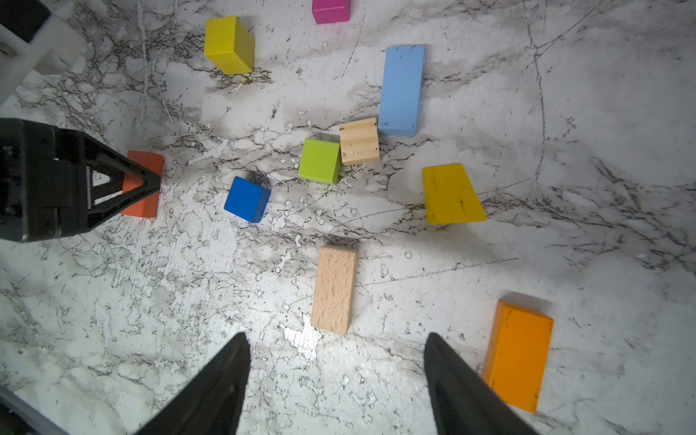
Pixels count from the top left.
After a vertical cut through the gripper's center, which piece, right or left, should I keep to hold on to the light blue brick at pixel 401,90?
right
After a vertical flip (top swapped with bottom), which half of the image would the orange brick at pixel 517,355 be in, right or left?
right
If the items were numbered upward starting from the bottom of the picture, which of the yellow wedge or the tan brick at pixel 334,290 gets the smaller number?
the tan brick
